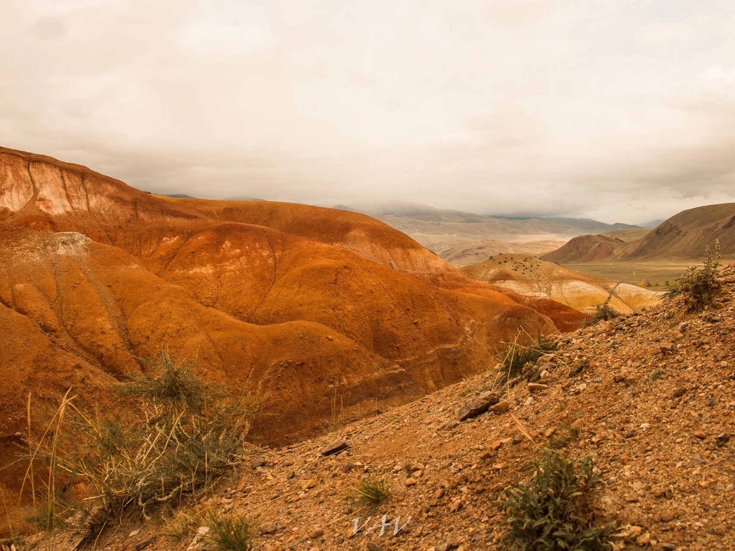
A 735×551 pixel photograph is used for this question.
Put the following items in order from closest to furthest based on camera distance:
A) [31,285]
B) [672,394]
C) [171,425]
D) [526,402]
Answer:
[672,394] → [526,402] → [171,425] → [31,285]

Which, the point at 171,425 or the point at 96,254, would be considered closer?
the point at 171,425

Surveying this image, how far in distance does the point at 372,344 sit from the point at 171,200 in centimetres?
3370

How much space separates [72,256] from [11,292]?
5.04 meters

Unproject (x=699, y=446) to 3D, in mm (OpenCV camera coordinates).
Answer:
(2698, 1391, 3403)

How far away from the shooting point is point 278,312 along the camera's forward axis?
3288cm

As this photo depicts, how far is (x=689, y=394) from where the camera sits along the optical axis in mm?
3971

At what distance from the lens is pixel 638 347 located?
5176 mm

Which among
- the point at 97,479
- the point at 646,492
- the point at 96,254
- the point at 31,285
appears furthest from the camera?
the point at 96,254

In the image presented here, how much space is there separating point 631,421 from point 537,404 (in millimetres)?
1289

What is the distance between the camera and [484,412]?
5.84 meters

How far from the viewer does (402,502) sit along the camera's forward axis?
457 centimetres

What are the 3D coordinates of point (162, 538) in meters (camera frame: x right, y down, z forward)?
(-2.62, 3.38, 5.52)

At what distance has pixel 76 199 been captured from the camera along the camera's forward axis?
40.5 metres

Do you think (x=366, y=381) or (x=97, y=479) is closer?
(x=97, y=479)

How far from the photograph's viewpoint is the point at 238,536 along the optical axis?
462 cm

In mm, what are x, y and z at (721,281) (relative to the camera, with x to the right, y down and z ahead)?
(4518, 83, 5338)

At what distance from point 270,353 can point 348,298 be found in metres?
9.08

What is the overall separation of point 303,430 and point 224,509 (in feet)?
63.2

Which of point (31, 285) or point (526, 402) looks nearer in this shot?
point (526, 402)

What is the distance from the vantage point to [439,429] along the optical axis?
6005 mm

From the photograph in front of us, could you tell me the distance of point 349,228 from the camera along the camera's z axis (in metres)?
53.2

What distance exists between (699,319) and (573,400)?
1823 mm
